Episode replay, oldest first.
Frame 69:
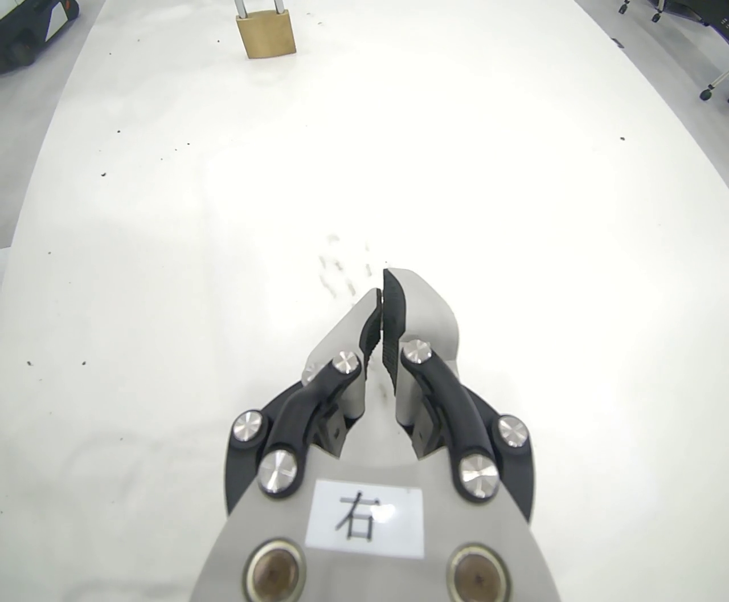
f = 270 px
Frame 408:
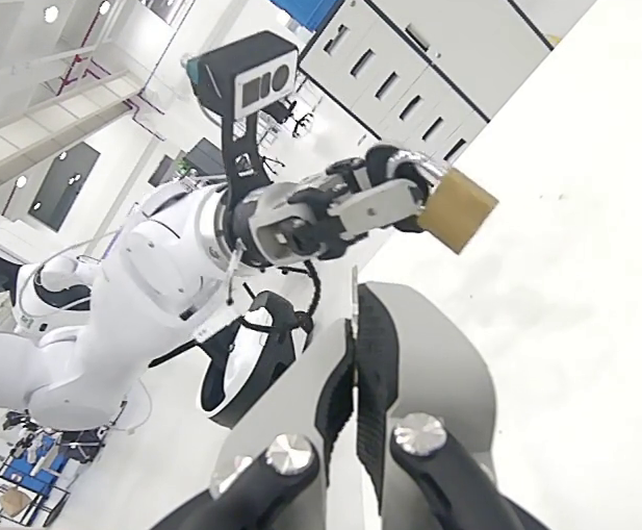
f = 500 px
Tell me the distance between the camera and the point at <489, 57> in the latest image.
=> 208.6 centimeters
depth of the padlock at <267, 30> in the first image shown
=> 22.1 centimeters
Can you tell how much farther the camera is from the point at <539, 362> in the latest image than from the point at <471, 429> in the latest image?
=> 20.5 centimeters
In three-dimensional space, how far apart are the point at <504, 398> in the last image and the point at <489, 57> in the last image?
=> 208.9 centimeters
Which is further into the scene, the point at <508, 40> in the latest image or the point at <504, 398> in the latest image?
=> the point at <508, 40> in the latest image
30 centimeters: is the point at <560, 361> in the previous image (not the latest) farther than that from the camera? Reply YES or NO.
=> NO
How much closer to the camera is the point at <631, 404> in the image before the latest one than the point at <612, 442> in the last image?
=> 8.1 centimeters
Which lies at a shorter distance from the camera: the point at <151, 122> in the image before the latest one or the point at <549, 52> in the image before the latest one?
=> the point at <151, 122> in the image before the latest one
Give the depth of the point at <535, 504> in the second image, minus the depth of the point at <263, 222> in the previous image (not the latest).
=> 6.1 centimeters
